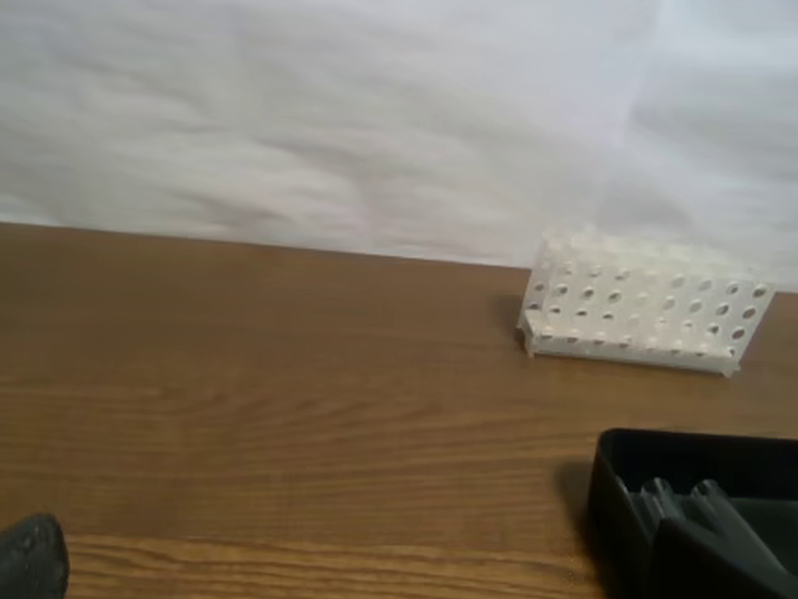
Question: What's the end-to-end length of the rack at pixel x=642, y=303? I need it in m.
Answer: Around 0.191 m

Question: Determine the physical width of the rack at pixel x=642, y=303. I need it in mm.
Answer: Around 99 mm

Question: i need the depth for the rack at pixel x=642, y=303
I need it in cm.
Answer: Around 46.7 cm

